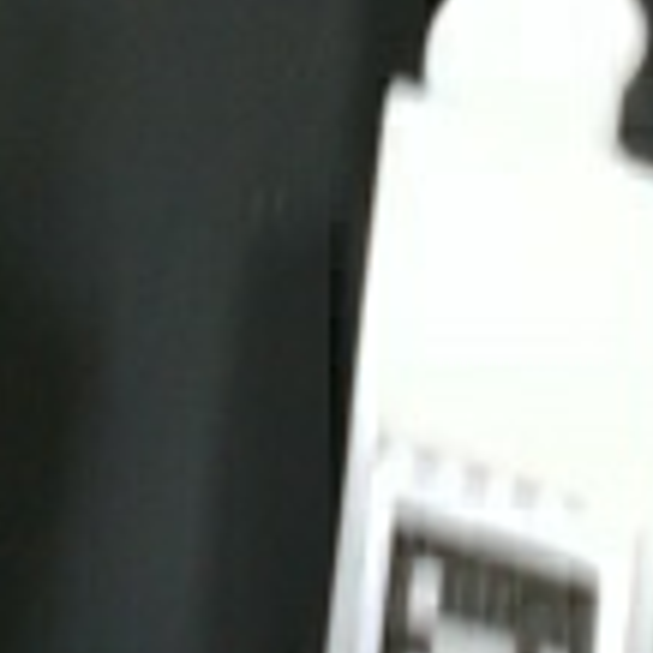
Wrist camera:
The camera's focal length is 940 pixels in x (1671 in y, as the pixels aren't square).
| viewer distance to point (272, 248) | 13 cm |
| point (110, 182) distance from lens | 13 cm |
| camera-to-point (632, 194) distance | 10 cm |
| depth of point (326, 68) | 13 cm |
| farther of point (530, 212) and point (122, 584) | point (122, 584) |
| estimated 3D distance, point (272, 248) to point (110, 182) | 2 cm |
